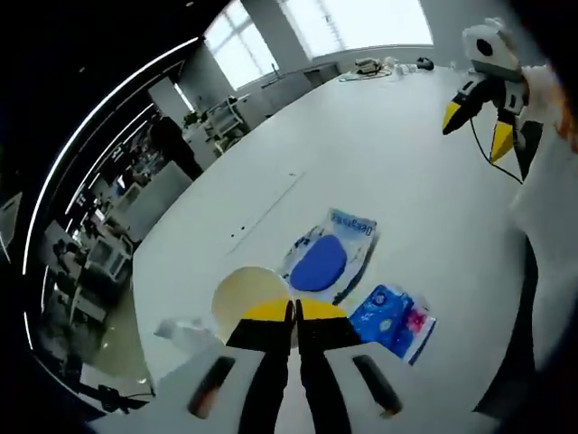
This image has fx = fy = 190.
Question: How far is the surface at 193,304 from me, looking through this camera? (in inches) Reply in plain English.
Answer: Relative to the camera, the surface at 193,304 sits at a depth of 14.2 inches.

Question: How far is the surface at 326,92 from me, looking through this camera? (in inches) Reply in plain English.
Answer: Relative to the camera, the surface at 326,92 sits at a depth of 38.5 inches.

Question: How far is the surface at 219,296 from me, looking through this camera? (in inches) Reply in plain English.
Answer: Relative to the camera, the surface at 219,296 sits at a depth of 5.1 inches.

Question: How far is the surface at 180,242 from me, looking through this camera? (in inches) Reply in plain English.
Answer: Relative to the camera, the surface at 180,242 sits at a depth of 21.6 inches.

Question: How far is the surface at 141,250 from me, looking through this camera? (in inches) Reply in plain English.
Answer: Relative to the camera, the surface at 141,250 sits at a depth of 26.5 inches.

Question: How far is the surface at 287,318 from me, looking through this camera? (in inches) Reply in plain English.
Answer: Relative to the camera, the surface at 287,318 sits at a depth of 3.5 inches.

